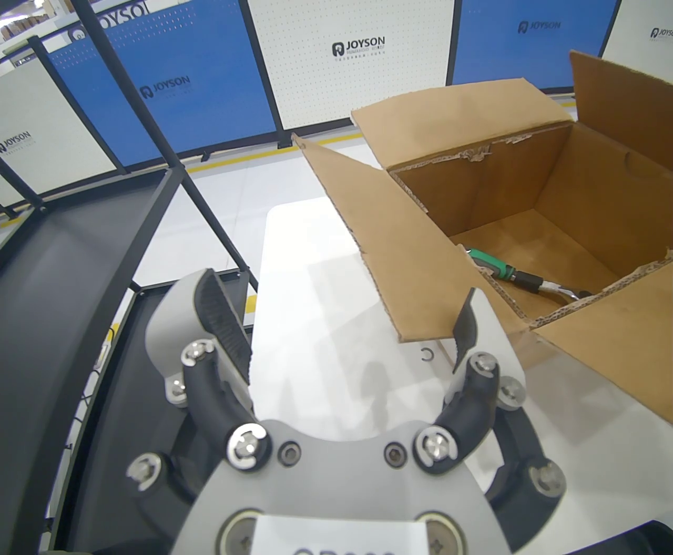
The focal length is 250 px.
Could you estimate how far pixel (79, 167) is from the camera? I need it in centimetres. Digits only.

202.5

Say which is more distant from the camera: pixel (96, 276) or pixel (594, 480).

pixel (96, 276)

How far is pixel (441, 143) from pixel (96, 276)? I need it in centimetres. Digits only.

51.9

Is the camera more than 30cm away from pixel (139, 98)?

yes

